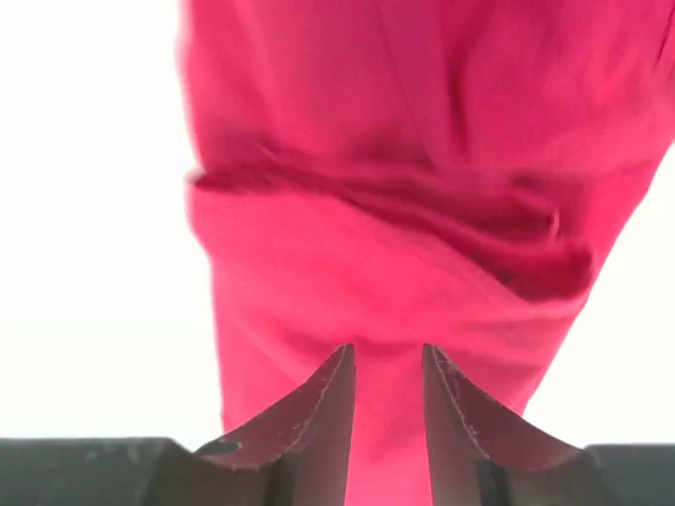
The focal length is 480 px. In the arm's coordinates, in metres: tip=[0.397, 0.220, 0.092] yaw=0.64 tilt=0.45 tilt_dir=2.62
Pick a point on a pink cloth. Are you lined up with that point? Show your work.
Pink cloth: pixel (429, 170)
Where the gripper would land: (409, 292)
Error right in the picture ≈ 0.006 m
Error up in the picture ≈ 0.048 m
Picture right, in the arm's axes = (cos(yaw), sin(yaw)) = (cos(0.64), sin(0.64)) = (0.802, 0.597)
Picture up, in the arm's axes = (-sin(yaw), cos(yaw)) = (-0.597, 0.802)
Move = error right · picture right + error up · picture up = 0.006 · (0.802, 0.597) + 0.048 · (-0.597, 0.802) = (-0.024, 0.042) m
New position = tip + move = (0.397, 0.220) + (-0.024, 0.042) = (0.373, 0.262) m
Distance to move = √((-0.024)² + 0.042²) = 0.048 m
Lined up (within 0.02 m)? 0.048 ≥ 0.02, so no
